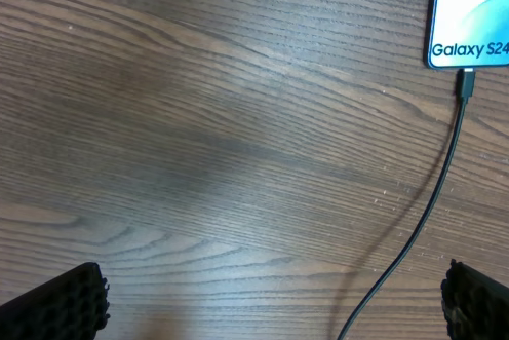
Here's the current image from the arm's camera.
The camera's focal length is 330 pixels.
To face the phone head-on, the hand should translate 159 millimetres to the right and 65 millimetres up.
